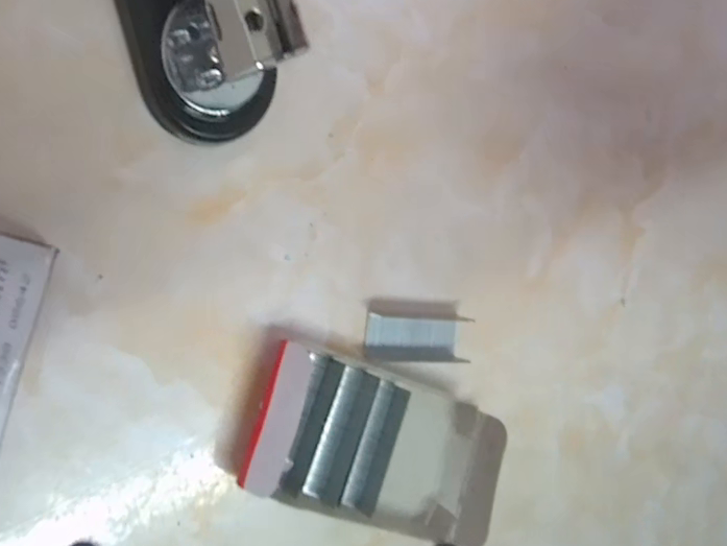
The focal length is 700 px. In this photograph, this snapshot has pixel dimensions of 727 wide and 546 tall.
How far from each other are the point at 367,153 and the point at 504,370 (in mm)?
87

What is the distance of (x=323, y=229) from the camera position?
0.203 meters

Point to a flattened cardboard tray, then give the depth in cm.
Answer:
(461, 481), 24.3 cm

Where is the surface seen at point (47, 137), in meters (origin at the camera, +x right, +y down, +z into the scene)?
(-0.076, -0.030, 0.156)

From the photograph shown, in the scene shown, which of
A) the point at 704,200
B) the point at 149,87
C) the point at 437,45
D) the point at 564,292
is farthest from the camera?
the point at 704,200

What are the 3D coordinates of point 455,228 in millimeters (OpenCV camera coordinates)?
(28, -14, 232)

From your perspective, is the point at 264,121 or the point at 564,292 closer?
the point at 264,121

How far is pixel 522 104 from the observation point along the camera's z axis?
244 millimetres

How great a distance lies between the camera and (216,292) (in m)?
0.186

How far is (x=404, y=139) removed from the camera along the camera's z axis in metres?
0.217

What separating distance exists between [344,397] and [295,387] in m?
0.018

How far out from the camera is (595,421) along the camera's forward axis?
279 millimetres

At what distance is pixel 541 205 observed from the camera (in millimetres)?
254

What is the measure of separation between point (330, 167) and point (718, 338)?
0.657ft

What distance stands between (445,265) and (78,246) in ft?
0.381

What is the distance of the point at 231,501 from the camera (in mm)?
195

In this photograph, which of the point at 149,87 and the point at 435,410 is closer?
the point at 149,87

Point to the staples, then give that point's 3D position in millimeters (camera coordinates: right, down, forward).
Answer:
[352,437], at (-5, 43, 210)

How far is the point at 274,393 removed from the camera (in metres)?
0.191
